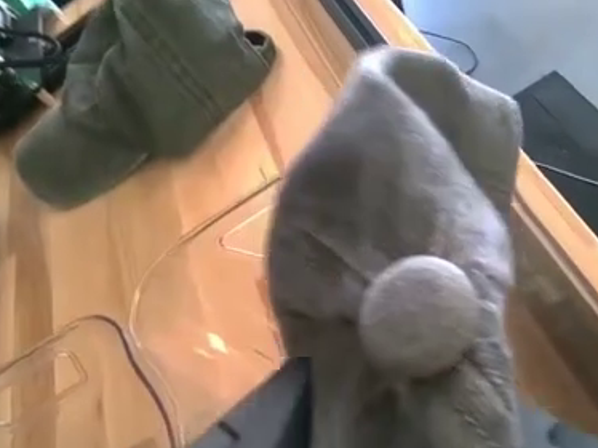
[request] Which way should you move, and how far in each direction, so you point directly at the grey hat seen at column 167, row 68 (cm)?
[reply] Roughly 13.8 cm left and 7.6 cm up.
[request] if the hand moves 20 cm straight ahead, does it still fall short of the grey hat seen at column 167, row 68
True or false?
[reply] True
